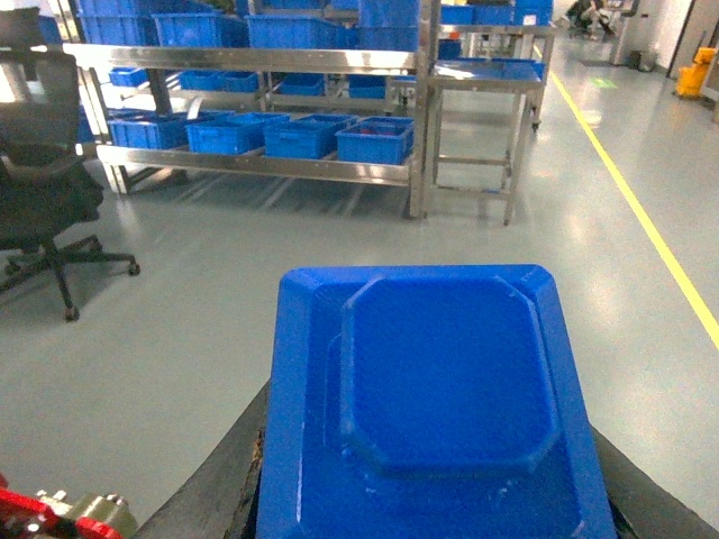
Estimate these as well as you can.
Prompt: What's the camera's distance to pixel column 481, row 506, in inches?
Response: 2.4

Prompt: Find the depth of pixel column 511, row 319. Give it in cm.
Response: 6.9

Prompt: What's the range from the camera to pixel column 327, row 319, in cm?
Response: 7.0

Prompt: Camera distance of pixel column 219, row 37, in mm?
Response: 2217

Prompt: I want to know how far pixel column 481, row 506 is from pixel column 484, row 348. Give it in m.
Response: 0.022

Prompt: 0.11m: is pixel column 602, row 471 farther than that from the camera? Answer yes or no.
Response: no

